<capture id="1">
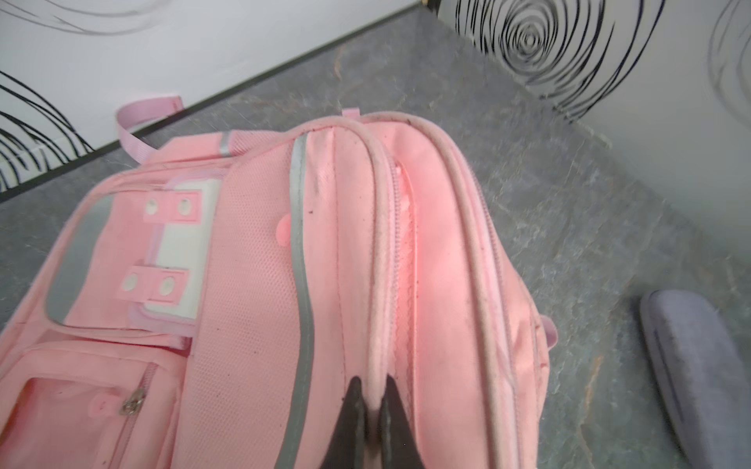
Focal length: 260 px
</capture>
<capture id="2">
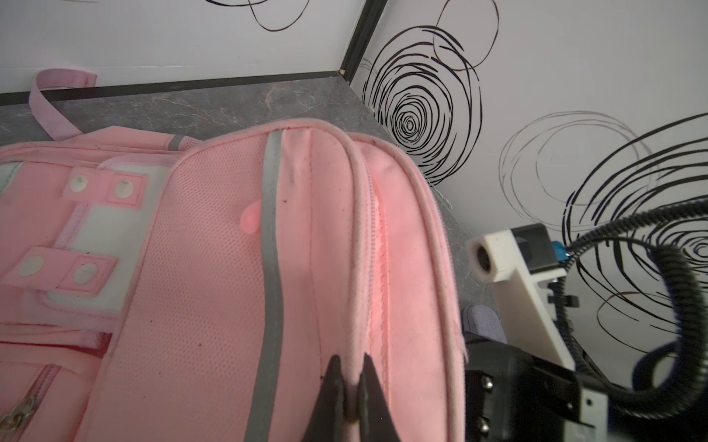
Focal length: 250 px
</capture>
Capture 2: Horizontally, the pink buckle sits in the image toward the left.
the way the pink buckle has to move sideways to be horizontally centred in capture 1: right.
